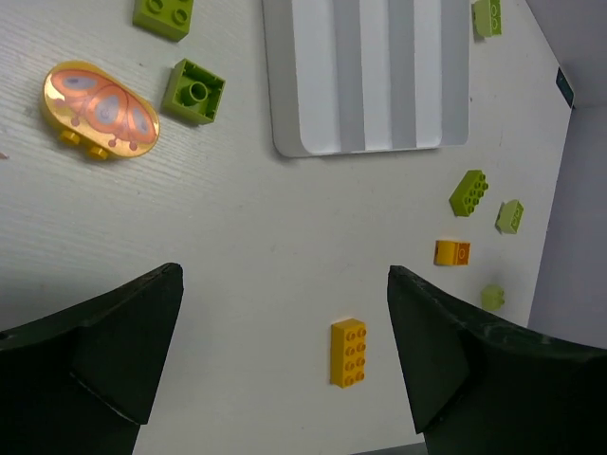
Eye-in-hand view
Which side of the orange-yellow brick at (348, 334), left or right in the camera view, faces away from the yellow brick at (450, 253)? -> Left.
To bring the lime green lego at (193, 95) into the middle of the view after focusing on the orange-yellow brick at (348, 334), should I tell the operator to pan right or left? -> Left.
If the camera image were accidentally flipped horizontally twice, which side of the gripper would the lime green lego at (193, 95) be on, left or right? -> Left.
From the wrist camera's view, if the gripper slides right, is it moving away from or toward the yellow brick at (450, 253)? -> Toward.
